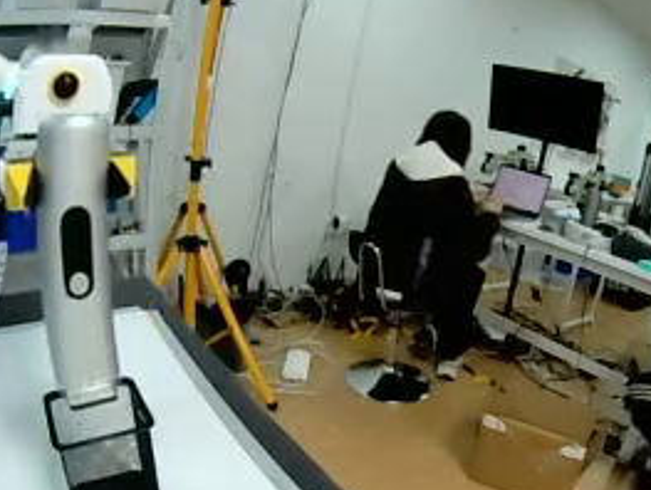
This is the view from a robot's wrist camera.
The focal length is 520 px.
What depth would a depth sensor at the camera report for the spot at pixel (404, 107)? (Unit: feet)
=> 10.6 feet.
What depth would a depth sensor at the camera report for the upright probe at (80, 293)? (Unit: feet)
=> 1.0 feet.
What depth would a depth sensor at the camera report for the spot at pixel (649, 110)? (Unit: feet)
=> 16.3 feet.
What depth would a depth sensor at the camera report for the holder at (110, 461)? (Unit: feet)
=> 1.1 feet.
